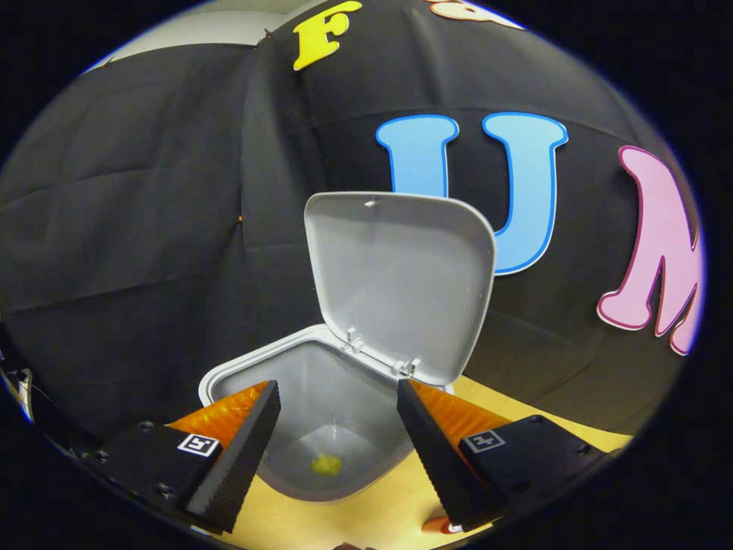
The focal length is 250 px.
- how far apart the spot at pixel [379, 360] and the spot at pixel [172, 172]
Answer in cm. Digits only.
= 77.0
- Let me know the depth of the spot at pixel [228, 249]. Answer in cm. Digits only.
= 54.2
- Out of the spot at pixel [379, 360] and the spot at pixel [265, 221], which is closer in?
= spot at pixel [379, 360]
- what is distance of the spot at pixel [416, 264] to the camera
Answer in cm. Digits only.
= 19.2
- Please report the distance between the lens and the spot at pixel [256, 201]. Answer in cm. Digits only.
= 55.8
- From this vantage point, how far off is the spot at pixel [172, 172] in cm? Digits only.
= 48.8
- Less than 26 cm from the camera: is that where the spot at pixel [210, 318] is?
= nope
